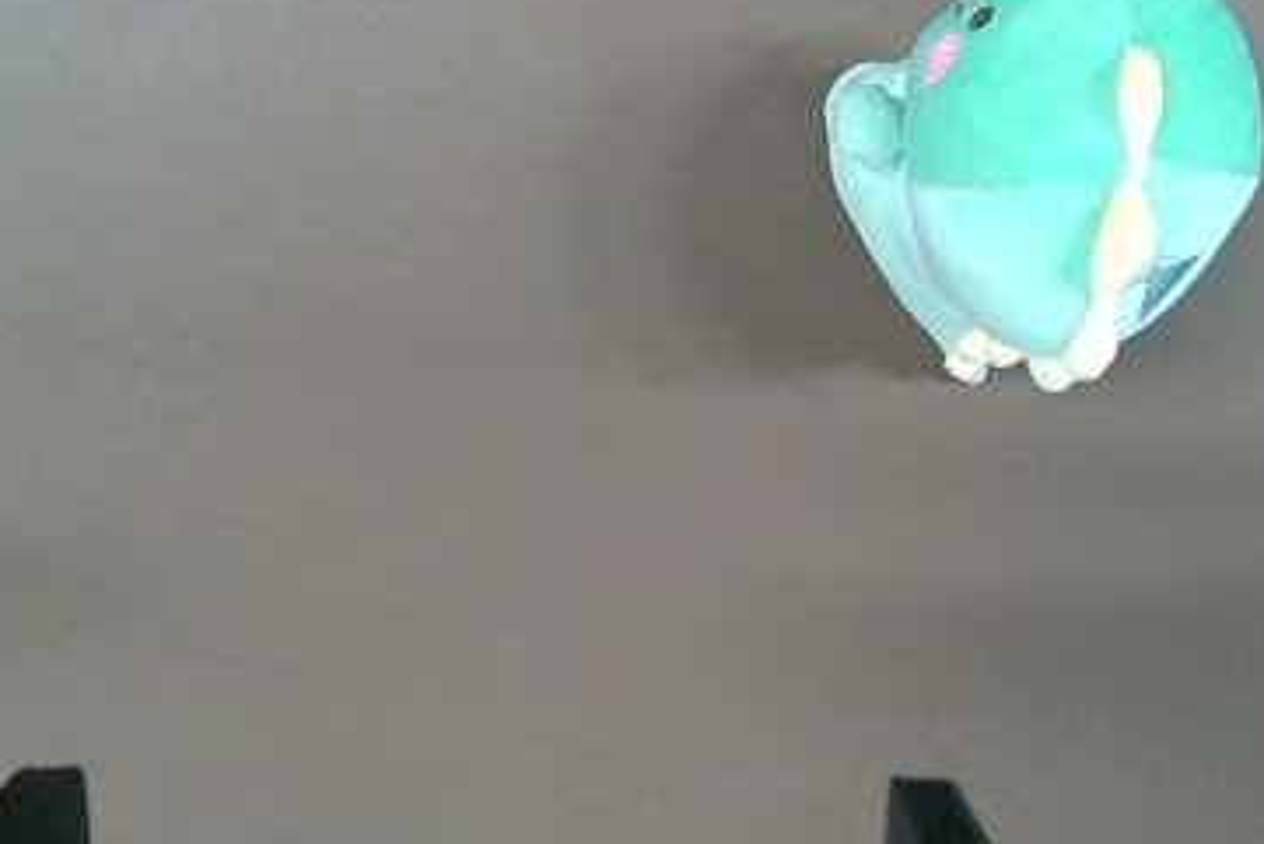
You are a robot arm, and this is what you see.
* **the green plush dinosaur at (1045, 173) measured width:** 4.3 in
